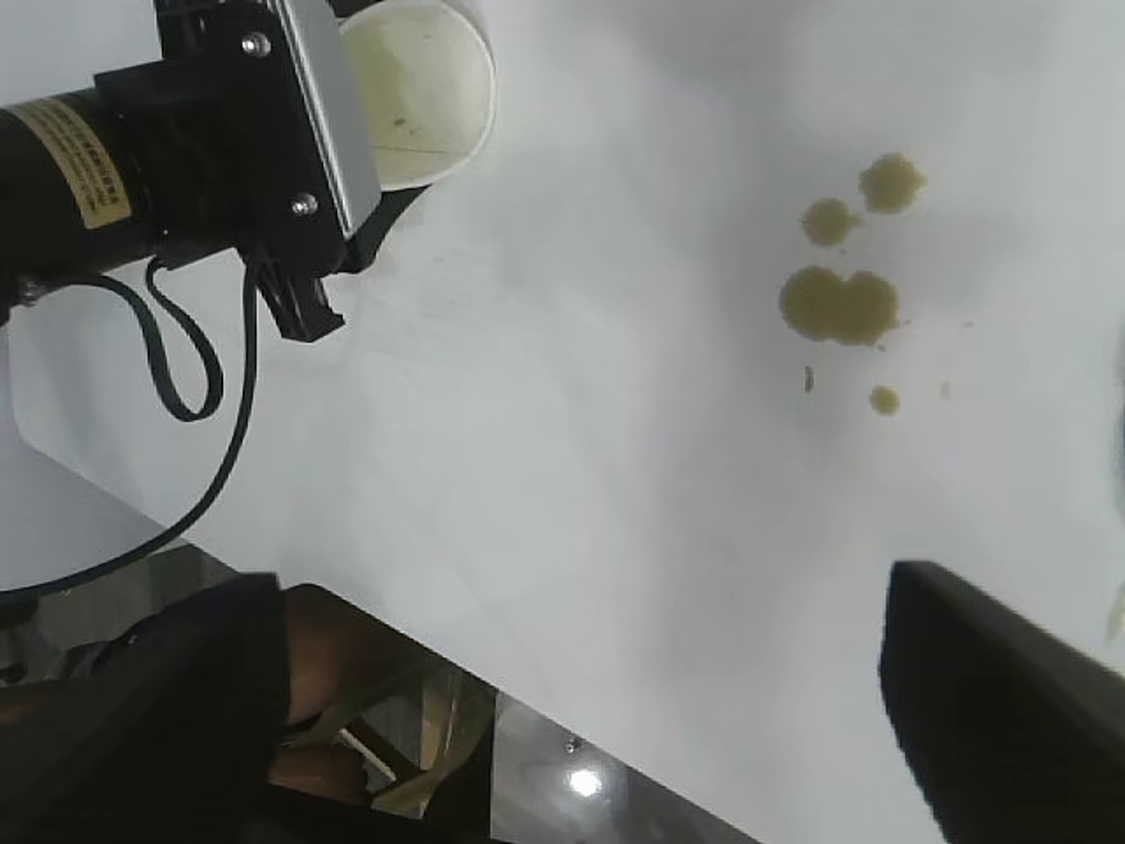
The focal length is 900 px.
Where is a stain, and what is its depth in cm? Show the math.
Position in the image: (892, 183)
Edges: (871, 167), (909, 205)
Size in pixels = sqrt((909 - 871)^2 + (205 - 167)^2) = 54 px
True size ≈ 1.8 cm
Distance from the camera = focal length * true size / size in pixels = 900 * 1.8 / 54 = 30.0 cm
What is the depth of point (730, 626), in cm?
36.3
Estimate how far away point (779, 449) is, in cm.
34.2
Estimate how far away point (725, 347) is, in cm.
34.9
